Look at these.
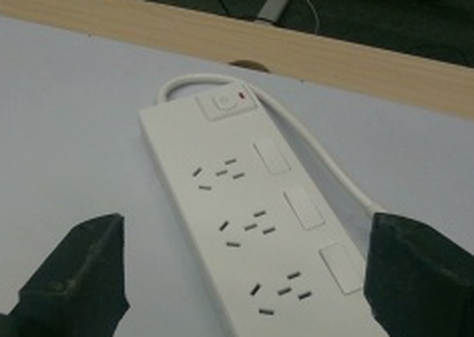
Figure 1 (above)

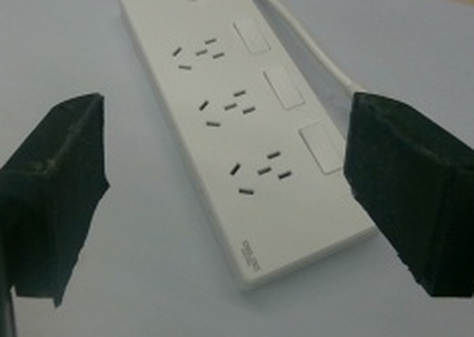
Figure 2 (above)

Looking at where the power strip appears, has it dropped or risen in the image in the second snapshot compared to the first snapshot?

Risen

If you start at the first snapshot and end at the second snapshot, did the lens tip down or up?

Down

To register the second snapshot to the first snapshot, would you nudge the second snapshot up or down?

Down

